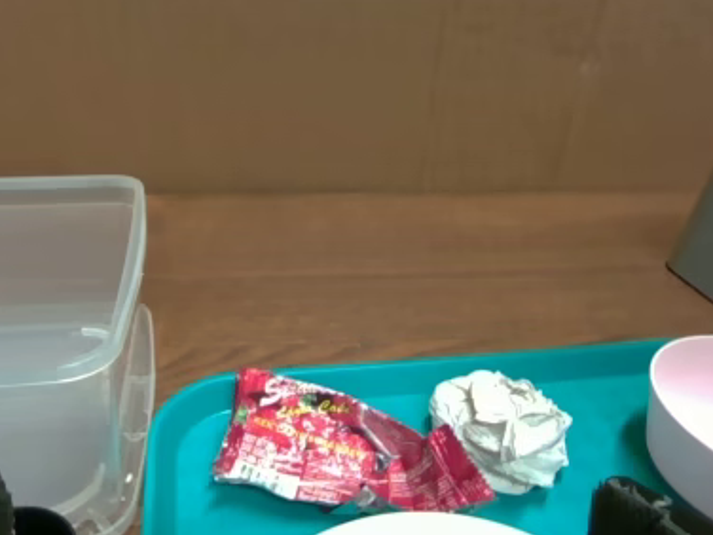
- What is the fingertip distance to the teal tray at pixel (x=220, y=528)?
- 20.6 cm
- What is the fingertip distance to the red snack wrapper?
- 21.5 cm
